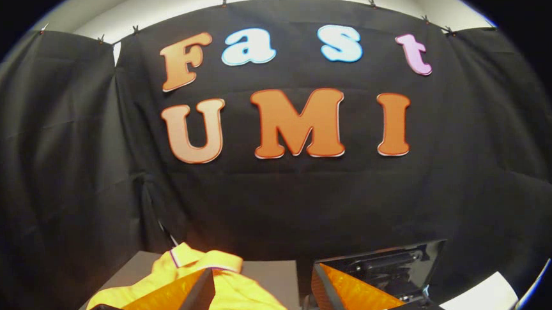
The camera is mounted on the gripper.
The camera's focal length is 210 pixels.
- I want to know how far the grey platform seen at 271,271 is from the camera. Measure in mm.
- about 355 mm
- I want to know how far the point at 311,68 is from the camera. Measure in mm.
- about 799 mm
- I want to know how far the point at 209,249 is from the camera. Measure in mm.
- about 998 mm
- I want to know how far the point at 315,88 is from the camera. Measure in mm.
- about 809 mm
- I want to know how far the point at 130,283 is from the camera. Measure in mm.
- about 258 mm
